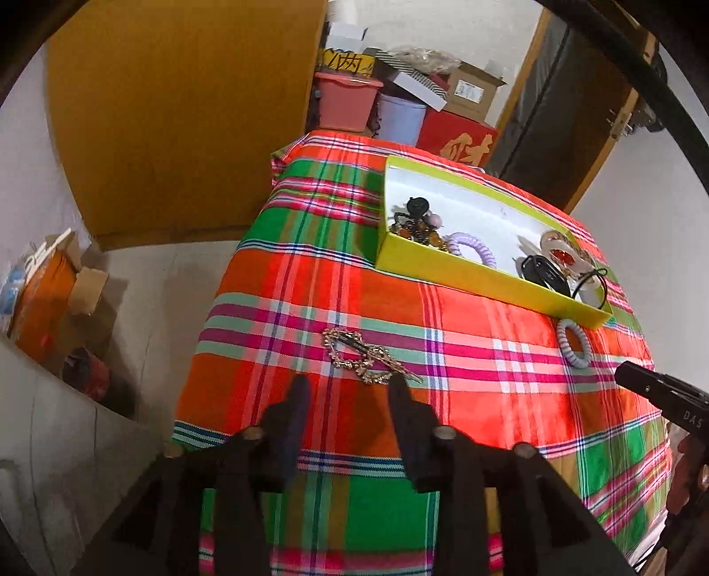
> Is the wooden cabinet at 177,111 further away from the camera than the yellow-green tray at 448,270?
Yes
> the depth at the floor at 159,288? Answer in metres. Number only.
0.704
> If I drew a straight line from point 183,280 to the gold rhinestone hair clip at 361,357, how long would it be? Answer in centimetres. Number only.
80.0
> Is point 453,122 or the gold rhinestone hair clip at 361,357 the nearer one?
gold rhinestone hair clip at 361,357
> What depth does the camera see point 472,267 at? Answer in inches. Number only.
7.2
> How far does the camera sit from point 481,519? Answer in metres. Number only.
0.041
